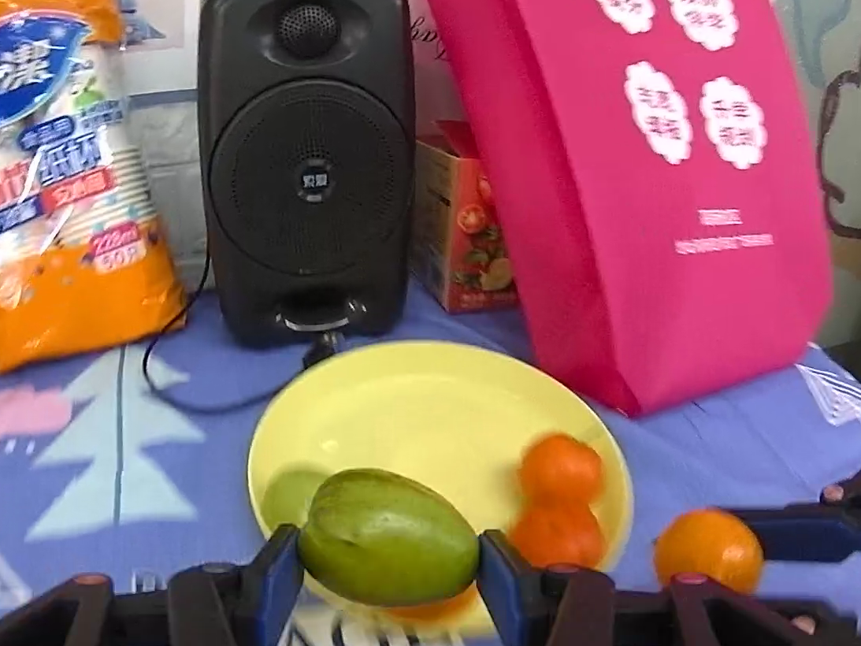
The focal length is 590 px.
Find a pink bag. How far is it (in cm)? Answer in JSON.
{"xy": [606, 15], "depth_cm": 30.3}
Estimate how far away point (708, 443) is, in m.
0.322
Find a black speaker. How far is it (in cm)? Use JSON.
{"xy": [304, 61], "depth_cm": 28.4}
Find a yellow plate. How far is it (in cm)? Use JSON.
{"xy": [448, 417], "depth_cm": 32.5}
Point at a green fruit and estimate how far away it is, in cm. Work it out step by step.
Position in the image: (383, 541)
Edge pixels: (308, 516), (475, 570)
Size in the image = √((475 - 308)² + (570 - 516)²) = 176 px
Real size ≈ 4.3 cm
Depth = focal length × real size / size in the image = 590 × 4.3 / 176 = 14.4 cm
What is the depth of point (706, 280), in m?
0.340
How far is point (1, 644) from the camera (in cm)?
6.8
